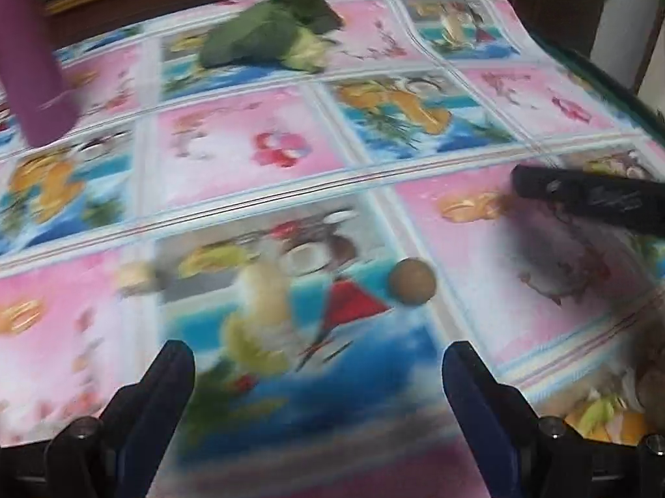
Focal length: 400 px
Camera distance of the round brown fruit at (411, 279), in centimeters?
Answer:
19.8cm.
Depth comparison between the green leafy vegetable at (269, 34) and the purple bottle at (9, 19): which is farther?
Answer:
The green leafy vegetable.
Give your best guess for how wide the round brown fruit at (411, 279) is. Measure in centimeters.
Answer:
2.6cm.
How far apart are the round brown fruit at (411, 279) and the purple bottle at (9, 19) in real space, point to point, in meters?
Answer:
0.351m.
